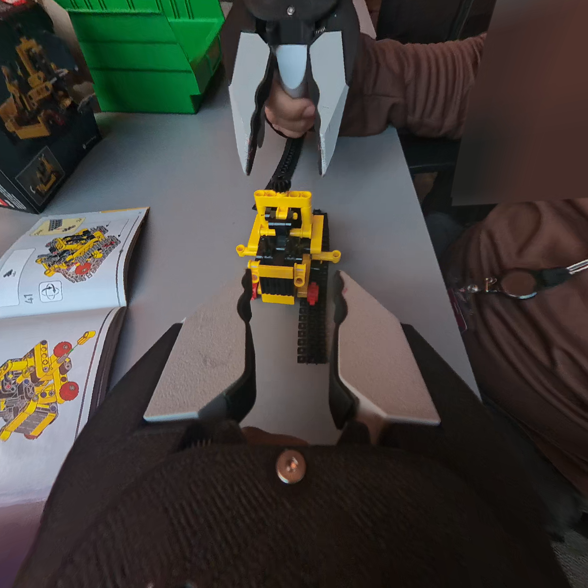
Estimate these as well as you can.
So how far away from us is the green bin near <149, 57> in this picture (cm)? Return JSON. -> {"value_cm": 29.6}
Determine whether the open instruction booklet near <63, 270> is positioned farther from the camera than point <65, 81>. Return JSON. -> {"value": false}
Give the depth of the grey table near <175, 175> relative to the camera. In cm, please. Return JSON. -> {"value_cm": 28.8}
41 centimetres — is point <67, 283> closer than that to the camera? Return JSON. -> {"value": true}
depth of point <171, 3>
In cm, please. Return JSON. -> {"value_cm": 39.1}
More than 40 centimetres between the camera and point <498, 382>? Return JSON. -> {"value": false}
